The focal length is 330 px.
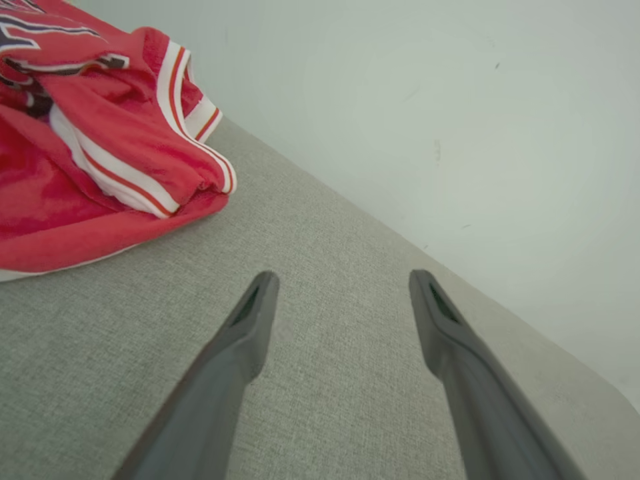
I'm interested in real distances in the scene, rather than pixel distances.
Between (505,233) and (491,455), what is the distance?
0.736 meters

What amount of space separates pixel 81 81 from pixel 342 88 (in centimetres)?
48.8

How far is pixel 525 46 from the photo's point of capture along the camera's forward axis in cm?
49.3

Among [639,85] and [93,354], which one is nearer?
[93,354]

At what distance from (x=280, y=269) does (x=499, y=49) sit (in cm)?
52.7

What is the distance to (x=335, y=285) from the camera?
0.866 ft

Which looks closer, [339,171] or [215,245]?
[215,245]

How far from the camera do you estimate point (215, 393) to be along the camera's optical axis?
68mm

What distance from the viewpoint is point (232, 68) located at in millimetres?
604

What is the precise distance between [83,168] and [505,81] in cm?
60.6

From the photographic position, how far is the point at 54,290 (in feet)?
0.522

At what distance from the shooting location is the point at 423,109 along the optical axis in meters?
0.576

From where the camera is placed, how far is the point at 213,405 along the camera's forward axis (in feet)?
0.215

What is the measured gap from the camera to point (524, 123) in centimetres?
55.8

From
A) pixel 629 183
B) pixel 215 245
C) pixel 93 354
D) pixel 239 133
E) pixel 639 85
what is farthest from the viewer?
pixel 629 183

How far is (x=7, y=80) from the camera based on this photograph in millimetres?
164

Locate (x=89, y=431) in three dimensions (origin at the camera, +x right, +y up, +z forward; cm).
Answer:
(-9.3, -7.7, 13.4)

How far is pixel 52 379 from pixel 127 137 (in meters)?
0.116

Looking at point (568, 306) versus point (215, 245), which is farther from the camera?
point (568, 306)

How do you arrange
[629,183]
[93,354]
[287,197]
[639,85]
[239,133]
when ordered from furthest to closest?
[629,183], [639,85], [239,133], [287,197], [93,354]

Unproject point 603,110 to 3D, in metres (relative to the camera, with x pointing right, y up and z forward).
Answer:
(0.486, 0.222, 0.521)

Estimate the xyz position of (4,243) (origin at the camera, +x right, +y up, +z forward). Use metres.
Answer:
(-0.136, -0.001, 0.142)

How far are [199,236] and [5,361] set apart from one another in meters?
0.115
